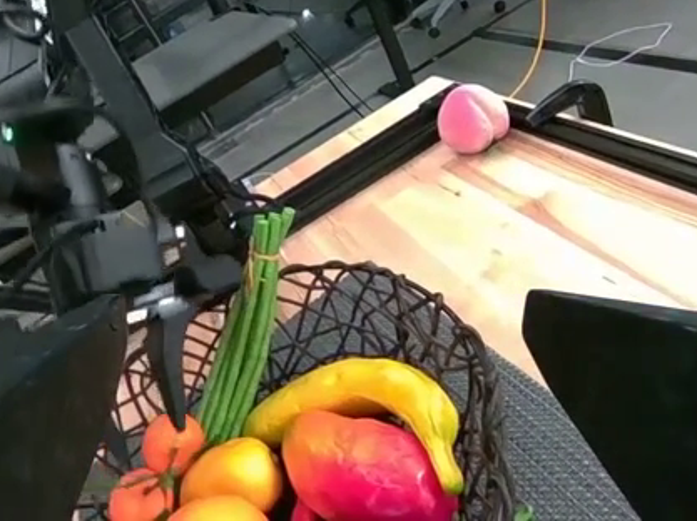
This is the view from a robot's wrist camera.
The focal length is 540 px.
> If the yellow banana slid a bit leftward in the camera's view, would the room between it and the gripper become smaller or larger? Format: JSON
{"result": "smaller"}
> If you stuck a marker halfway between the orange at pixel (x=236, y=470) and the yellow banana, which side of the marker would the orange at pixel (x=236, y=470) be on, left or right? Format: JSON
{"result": "left"}
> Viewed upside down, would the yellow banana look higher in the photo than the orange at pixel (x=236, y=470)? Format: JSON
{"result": "no"}
